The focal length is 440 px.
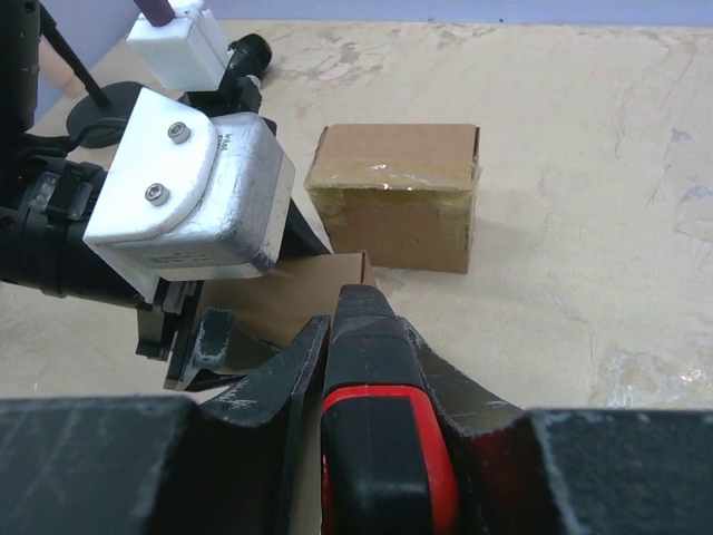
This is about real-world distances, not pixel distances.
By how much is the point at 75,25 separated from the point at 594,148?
0.747 meters

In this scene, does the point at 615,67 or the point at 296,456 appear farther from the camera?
the point at 615,67

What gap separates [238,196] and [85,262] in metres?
0.102

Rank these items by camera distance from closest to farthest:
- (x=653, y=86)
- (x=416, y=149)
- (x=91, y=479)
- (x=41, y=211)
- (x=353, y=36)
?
1. (x=91, y=479)
2. (x=41, y=211)
3. (x=416, y=149)
4. (x=653, y=86)
5. (x=353, y=36)

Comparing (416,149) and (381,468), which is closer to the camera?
(381,468)

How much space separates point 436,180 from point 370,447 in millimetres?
231

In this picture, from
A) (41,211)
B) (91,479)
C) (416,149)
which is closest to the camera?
(91,479)

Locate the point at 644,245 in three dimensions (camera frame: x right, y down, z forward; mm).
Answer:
(220, -22, 342)

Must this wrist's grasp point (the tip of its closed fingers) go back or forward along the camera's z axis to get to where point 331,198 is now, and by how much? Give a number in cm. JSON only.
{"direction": "forward", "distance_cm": 15.3}

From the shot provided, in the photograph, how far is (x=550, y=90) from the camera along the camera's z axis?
0.456 meters

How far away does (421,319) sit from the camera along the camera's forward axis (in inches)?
13.37

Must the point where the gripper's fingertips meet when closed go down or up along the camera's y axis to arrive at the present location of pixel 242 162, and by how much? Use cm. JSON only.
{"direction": "up", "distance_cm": 4.7}

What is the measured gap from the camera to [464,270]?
0.351m

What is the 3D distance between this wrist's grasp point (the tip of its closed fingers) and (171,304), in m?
0.070

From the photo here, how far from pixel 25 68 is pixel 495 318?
299 millimetres

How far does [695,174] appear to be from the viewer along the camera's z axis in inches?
14.55

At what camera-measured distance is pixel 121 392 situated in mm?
348

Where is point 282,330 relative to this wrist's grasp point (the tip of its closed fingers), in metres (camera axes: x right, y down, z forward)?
(-0.044, 0.013, 0.089)

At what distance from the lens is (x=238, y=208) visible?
109 millimetres

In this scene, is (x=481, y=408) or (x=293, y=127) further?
(x=293, y=127)

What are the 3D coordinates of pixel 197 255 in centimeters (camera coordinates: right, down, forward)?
(-4.5, -0.5, 11.6)

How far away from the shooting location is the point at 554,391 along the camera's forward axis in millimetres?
295

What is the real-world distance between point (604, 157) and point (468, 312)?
203mm

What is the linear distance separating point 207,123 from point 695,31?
1.891 feet

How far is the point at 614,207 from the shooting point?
1.197 ft

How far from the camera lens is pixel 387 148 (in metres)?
0.299

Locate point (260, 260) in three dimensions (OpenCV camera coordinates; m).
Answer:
(-0.029, -0.004, 0.120)
